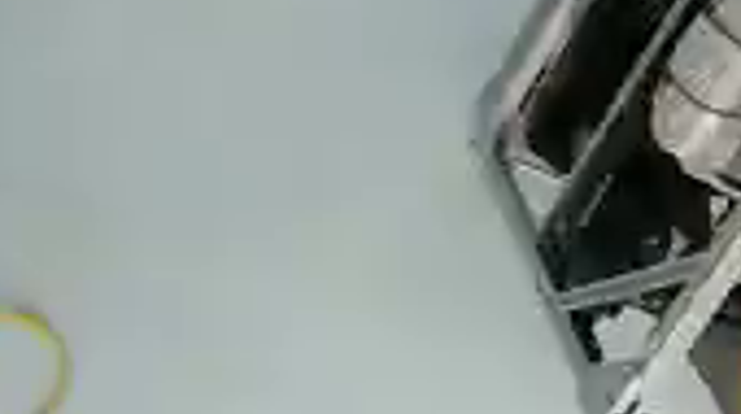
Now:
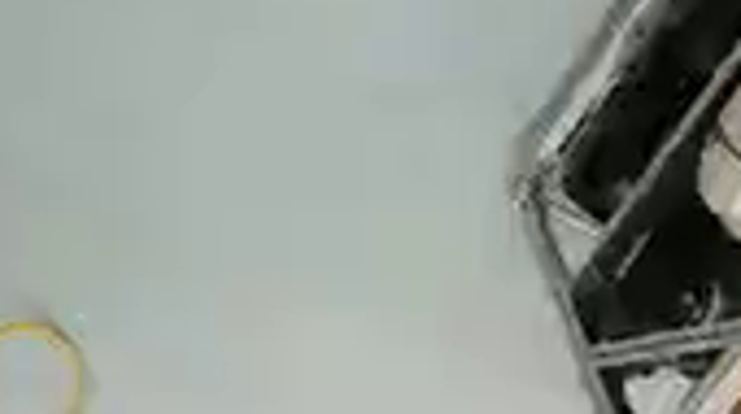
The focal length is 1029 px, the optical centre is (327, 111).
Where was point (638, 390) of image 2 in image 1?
[605, 330]
